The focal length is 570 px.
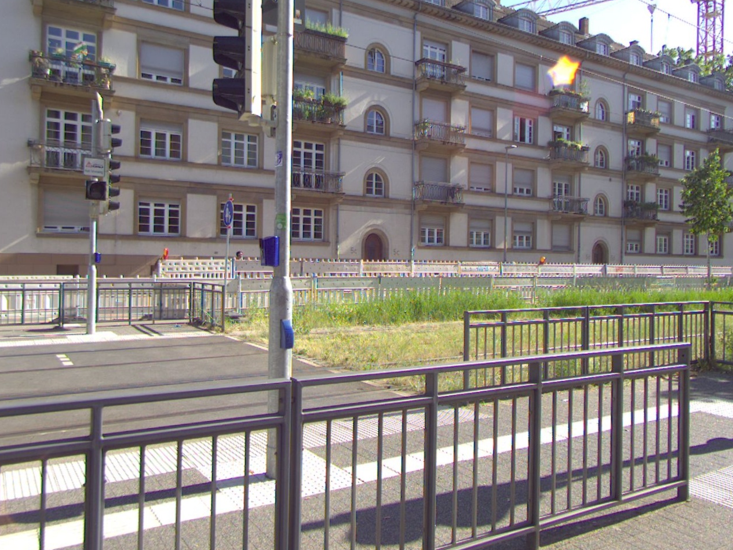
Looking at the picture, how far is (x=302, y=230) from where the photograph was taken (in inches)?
1103

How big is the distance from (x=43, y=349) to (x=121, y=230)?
599 inches

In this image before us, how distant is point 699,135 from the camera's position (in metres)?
47.6

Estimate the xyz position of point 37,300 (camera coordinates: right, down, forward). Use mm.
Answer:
(-7945, 596, 13255)

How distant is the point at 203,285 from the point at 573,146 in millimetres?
31388

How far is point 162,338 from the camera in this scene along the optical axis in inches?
402

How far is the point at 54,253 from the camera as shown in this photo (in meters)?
21.5

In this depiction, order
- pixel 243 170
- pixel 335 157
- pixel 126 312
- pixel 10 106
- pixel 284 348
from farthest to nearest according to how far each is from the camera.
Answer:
pixel 335 157, pixel 243 170, pixel 10 106, pixel 126 312, pixel 284 348

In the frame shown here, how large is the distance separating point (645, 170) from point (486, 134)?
15.0m

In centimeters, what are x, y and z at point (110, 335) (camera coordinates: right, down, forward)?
(-477, 109, 1034)

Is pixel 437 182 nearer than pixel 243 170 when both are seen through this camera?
No

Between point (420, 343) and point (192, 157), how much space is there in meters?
17.9

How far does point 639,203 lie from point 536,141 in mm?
10962

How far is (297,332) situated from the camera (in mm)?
11569

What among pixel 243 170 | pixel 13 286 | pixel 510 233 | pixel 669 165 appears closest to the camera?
pixel 13 286

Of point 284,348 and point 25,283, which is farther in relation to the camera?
point 25,283

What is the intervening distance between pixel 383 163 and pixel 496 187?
27.3ft

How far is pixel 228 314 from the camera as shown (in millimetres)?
13210

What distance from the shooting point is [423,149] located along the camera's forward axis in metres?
31.7

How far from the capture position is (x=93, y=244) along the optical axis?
22.3 metres

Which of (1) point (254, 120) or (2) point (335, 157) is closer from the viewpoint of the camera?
(1) point (254, 120)

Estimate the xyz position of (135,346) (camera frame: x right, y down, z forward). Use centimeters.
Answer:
(-384, 115, 925)

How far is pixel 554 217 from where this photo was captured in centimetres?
3800
